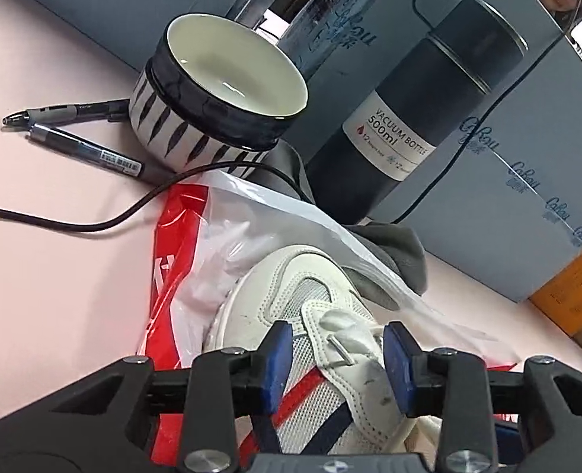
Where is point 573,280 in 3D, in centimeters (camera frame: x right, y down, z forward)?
(47.2, 7.7, 63.7)

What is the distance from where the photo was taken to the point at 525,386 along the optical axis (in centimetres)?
8.4

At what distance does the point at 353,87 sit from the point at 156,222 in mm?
206

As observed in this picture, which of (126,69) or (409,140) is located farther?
(126,69)

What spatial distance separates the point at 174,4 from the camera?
1.104ft

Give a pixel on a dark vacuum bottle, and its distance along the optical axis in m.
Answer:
(424, 106), 0.297 m

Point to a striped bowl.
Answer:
(221, 93)

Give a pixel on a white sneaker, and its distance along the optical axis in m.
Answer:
(288, 290), 0.198 m

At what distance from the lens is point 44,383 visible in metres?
0.15

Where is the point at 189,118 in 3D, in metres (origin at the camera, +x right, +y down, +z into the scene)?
(-0.063, -0.072, 0.262)

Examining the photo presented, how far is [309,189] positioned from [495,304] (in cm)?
35.0

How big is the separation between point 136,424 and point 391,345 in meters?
0.09

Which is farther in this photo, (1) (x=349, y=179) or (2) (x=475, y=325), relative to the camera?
(2) (x=475, y=325)

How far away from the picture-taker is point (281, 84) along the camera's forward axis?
0.33m

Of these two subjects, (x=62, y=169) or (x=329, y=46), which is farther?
(x=329, y=46)

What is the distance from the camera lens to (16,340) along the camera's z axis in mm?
155

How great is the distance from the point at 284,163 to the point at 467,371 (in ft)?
0.90

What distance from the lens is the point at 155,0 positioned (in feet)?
1.10

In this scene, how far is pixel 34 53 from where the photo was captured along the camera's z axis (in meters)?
0.29

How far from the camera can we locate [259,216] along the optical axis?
268 millimetres
